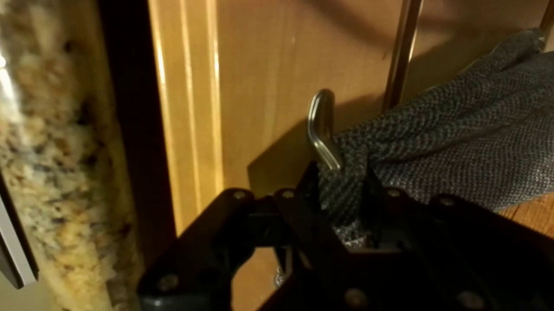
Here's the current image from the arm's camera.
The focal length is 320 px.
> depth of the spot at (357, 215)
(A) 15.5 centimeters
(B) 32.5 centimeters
A
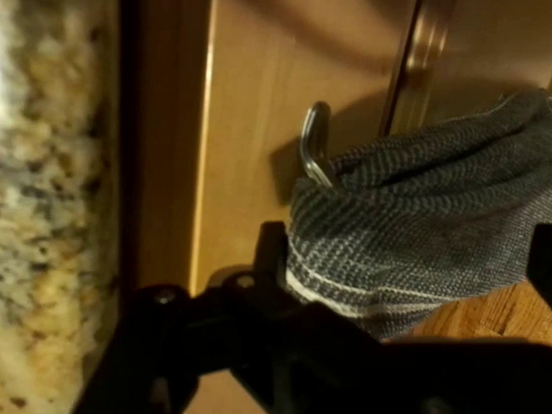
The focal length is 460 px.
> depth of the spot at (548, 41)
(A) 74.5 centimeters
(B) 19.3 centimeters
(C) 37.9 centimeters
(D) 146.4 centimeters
C
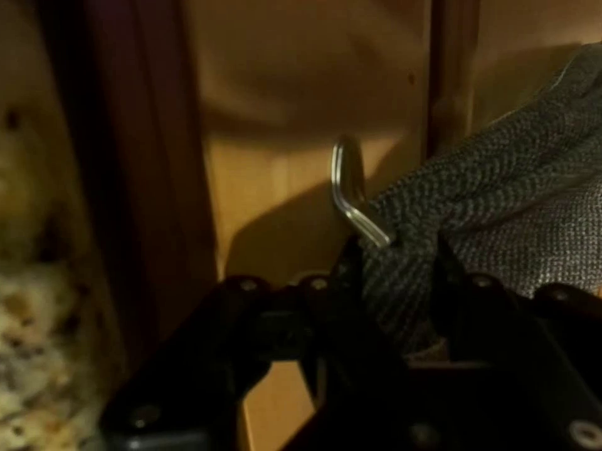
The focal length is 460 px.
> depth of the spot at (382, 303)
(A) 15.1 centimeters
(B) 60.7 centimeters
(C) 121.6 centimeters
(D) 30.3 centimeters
A
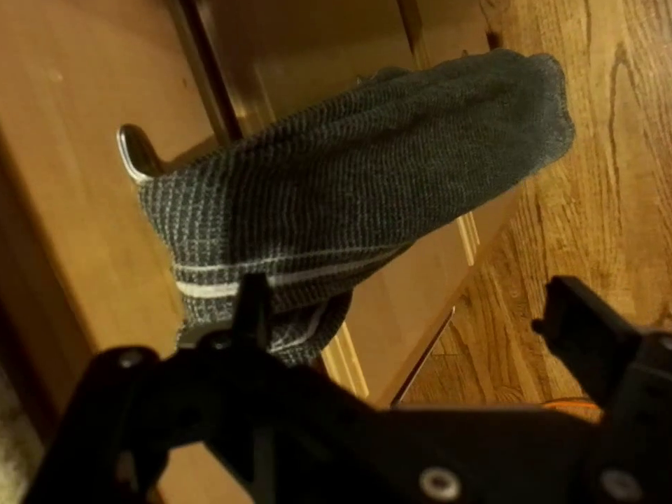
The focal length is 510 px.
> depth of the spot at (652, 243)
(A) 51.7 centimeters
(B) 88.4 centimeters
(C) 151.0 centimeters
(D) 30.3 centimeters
B
